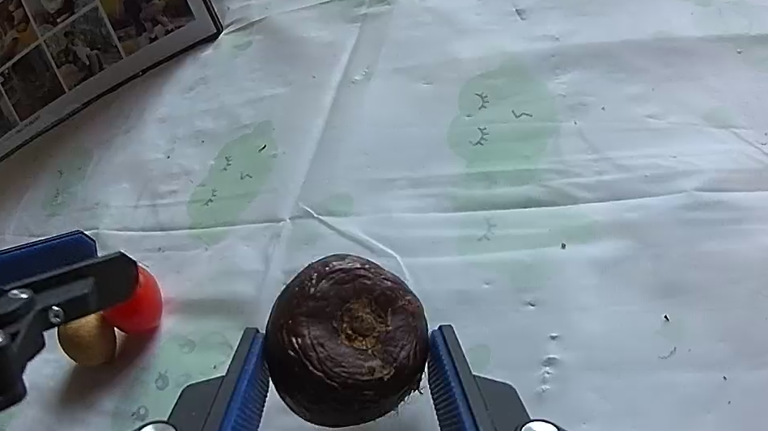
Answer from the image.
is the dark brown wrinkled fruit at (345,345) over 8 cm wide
Nope.
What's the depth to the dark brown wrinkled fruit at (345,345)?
Approximately 11.0 cm.
